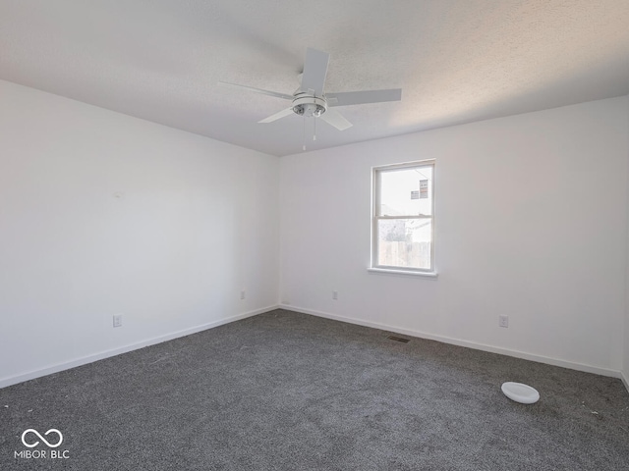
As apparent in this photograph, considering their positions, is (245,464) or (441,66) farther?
(441,66)

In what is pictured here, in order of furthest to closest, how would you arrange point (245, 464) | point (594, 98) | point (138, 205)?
point (138, 205), point (594, 98), point (245, 464)

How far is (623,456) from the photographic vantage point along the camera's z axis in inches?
70.3

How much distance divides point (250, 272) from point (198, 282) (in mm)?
868

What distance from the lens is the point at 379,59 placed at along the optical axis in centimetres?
214

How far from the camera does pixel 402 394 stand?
2467 millimetres

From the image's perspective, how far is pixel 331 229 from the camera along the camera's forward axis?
14.9 ft

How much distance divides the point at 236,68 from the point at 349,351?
113 inches

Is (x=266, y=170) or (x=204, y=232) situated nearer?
(x=204, y=232)

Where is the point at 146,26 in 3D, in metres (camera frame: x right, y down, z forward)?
(-0.99, -1.25, 1.83)

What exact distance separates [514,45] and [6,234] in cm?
405

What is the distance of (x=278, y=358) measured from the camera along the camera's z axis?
3.15 meters

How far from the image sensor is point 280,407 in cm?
227

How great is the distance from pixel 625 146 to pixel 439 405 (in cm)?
274

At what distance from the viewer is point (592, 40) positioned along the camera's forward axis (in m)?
1.90

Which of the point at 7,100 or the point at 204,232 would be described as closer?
the point at 7,100

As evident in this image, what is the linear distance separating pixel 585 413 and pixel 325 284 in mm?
3052

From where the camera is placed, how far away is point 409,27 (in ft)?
5.97

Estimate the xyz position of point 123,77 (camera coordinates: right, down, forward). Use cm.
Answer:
(-151, -126, 245)

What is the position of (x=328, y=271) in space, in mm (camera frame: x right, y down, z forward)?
(212, 534, 4598)

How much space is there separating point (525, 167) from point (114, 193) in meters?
4.21

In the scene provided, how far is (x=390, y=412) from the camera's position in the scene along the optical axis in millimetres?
2225

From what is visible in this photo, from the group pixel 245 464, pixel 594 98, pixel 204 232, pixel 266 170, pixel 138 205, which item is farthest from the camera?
pixel 266 170
